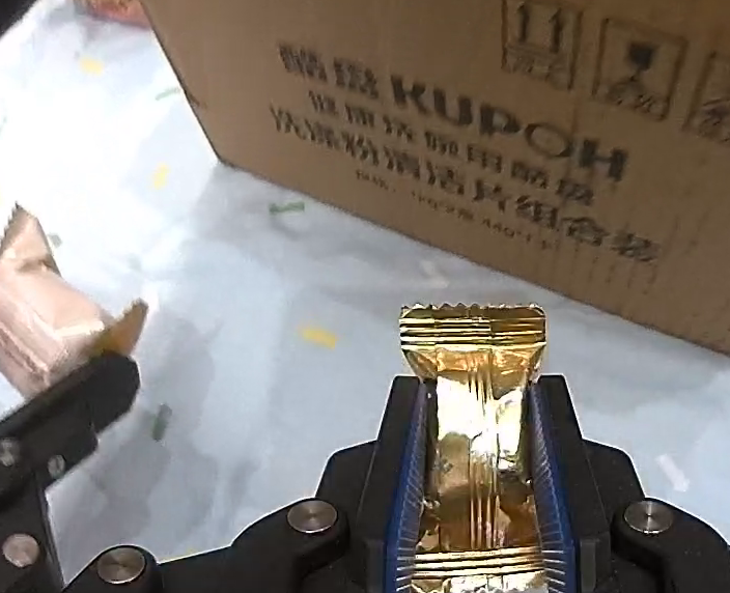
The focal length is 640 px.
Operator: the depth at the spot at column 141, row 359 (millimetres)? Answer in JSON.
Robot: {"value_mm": 247}
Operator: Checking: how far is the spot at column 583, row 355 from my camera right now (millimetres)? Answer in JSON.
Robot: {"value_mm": 213}
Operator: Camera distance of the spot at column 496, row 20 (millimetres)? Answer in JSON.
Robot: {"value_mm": 123}
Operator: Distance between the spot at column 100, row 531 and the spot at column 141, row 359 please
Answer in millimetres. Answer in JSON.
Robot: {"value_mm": 71}
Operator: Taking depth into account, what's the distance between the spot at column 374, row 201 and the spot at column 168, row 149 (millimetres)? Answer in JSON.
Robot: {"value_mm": 122}
